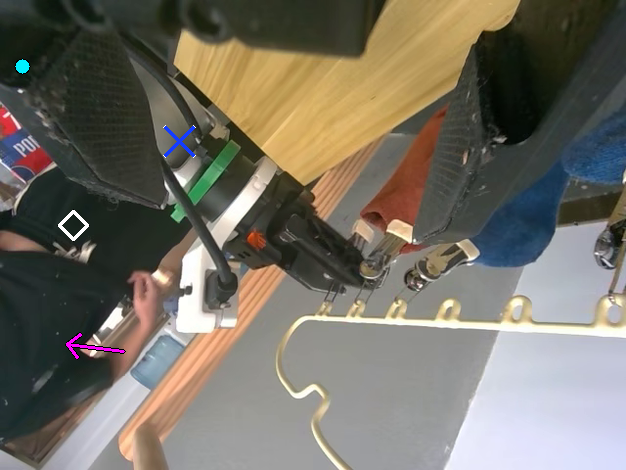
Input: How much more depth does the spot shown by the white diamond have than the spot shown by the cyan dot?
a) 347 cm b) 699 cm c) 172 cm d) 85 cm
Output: d
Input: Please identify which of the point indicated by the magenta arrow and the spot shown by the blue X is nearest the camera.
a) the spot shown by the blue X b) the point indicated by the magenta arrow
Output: a
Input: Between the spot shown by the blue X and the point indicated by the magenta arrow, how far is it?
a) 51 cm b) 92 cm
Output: b
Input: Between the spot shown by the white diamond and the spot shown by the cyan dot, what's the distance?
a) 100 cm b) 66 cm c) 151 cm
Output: a
